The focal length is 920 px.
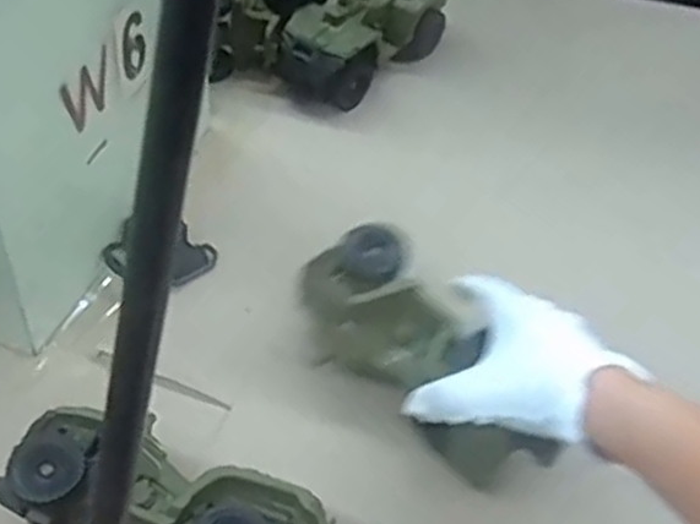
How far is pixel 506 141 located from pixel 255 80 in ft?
0.793

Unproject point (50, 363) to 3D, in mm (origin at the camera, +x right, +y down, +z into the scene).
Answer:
(-214, 73, 631)

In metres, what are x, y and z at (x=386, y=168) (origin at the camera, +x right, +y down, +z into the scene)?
(0.031, -0.085, 0.853)

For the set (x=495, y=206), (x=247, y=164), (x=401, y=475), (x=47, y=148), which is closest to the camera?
(x=401, y=475)

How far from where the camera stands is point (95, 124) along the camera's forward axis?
0.644 meters

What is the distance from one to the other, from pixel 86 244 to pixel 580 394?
0.383 m

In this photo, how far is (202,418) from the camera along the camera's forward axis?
603 mm

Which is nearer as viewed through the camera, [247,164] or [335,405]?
[335,405]

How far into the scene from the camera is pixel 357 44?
81.9cm

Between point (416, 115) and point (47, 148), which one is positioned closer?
point (47, 148)

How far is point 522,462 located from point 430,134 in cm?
39.1

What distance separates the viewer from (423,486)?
1.922 feet

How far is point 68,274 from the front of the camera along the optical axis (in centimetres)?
67.6

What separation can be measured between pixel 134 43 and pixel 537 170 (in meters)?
0.406

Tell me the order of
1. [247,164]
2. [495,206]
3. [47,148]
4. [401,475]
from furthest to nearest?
[495,206]
[247,164]
[47,148]
[401,475]

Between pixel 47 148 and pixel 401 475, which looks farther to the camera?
pixel 47 148

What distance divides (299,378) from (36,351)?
190 millimetres

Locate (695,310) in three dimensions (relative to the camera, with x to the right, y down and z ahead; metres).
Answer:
(0.288, 0.042, 0.841)

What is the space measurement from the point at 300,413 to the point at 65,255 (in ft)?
0.723

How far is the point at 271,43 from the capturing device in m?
0.840

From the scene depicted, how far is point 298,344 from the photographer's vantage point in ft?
2.162

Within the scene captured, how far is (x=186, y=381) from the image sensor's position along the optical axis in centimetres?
61.8

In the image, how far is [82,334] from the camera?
2.134 ft
